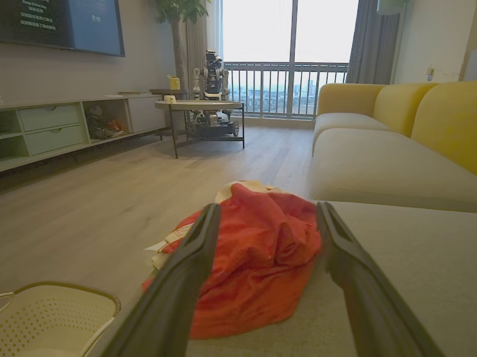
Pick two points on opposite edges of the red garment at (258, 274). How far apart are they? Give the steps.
Actual size ≈ 15.6 cm
Endpoints: (245, 332), (277, 193)
Size in pixels = √((277 − 245)² + (332 − 193)²) = 143 px
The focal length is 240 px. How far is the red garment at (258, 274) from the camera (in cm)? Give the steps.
Distance from the camera = focal length × actual size ÷ size in pixels = 240 × 15.6 ÷ 143 = 26.2 cm
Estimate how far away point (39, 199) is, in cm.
136.9
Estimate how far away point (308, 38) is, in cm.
365.7
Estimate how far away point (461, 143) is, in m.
1.017
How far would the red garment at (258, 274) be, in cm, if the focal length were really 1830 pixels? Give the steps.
Distance from the camera = focal length × actual size ÷ size in pixels = 1830 × 15.6 ÷ 143 = 199.6 cm
